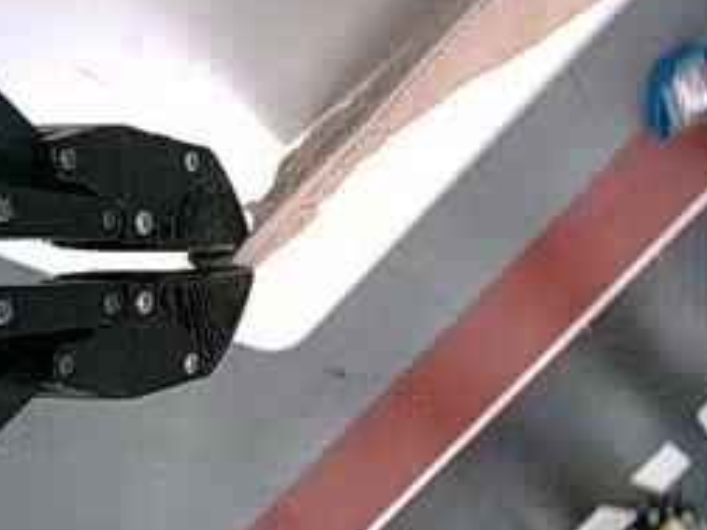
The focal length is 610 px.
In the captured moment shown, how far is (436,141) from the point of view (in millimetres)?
581

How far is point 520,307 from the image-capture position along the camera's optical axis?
2.519 meters

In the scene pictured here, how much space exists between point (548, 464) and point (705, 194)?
222.1 centimetres

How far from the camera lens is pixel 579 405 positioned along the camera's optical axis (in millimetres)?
3674

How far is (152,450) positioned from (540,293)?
5.154 feet

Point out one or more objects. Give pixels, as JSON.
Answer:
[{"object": "towel", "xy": [413, 93]}]

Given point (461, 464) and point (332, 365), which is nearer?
point (332, 365)

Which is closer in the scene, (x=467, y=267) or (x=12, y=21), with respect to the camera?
(x=12, y=21)

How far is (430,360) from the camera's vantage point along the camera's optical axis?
241.8cm

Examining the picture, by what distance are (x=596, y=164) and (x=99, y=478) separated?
1911 mm

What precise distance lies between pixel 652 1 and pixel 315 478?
7.035ft

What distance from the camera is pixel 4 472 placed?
1711mm

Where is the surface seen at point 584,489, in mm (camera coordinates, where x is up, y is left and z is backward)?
(-1969, -2019, -5076)

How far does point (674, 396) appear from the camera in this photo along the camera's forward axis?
4774 millimetres

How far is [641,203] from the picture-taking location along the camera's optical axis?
8.136ft

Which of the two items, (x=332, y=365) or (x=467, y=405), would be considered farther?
(x=467, y=405)

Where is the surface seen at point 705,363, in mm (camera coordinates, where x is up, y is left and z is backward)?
(-816, -2893, -4619)

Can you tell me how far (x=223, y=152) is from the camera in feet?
1.612
